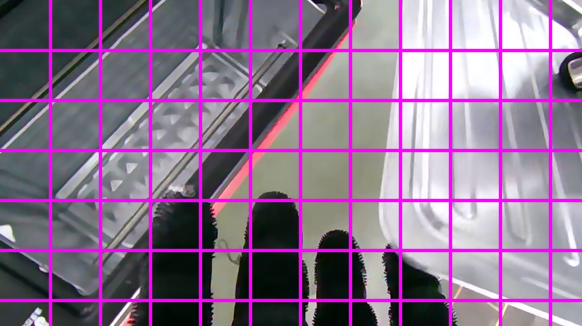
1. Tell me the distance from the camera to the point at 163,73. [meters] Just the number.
0.428
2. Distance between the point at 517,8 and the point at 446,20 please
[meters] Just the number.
0.081
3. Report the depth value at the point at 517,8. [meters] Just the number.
0.216
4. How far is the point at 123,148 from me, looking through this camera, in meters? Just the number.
0.415
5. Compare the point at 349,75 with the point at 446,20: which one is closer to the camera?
point at 446,20
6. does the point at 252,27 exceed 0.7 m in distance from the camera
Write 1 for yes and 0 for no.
0
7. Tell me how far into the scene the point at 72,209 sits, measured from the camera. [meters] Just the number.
0.397
